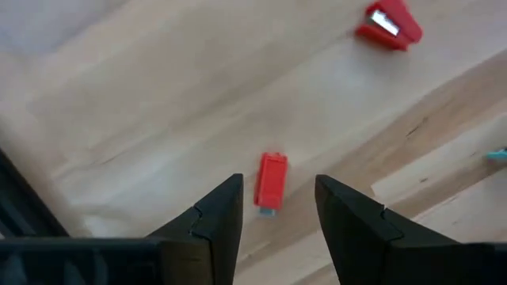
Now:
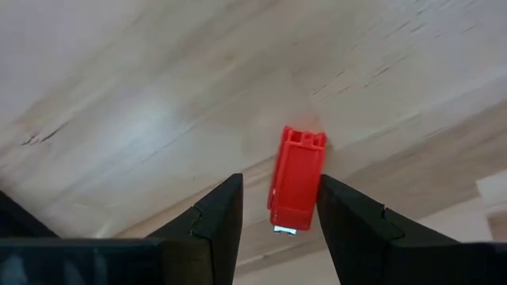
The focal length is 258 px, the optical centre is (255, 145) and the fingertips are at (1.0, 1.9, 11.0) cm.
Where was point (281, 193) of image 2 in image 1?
[265, 187]
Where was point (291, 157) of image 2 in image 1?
[268, 166]
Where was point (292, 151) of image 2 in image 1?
[269, 163]
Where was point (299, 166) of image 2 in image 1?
[274, 171]
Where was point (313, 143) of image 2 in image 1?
[281, 159]
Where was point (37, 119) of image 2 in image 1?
[103, 150]
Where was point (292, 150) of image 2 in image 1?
[269, 162]
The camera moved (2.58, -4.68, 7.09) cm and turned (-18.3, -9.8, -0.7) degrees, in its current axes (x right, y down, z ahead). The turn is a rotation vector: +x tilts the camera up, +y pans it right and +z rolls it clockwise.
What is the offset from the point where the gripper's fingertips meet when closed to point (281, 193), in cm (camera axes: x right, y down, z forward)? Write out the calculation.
Match in image 1: (265, 187)
Lens distortion: small
With the camera's turn undone = (265, 187) rotated by (18.3, 9.8, 0.7) degrees = (310, 104)
Disparity in y = 104 - 193 = -89 px
Pixels from centre = 104 - 145 = -41 px
Depth = (focal length · move down - pixels from centre · move ahead) / disparity = (258 · (-4.68) - (-41) · 7.09) / (-89) = (-1207.44 - (-290.69)) / (-89) = -916.75 / (-89) = 10.3 cm
Right of the camera = (x - centre x) · depth / focal length = (281 - 255) · 10.3 / 258 = 1.0 cm
Down from the camera = (y - centre y) · depth / focal length = (193 - 145) · 10.3 / 258 = 1.9 cm
From the fingertips = (right, down, depth) - fingertips = (1.0, 1.9, 10.3) - (1.0, 1.9, 11.0) = (0.0, 0.0, -0.7) cm
Would closing now pinch that exact spot? yes
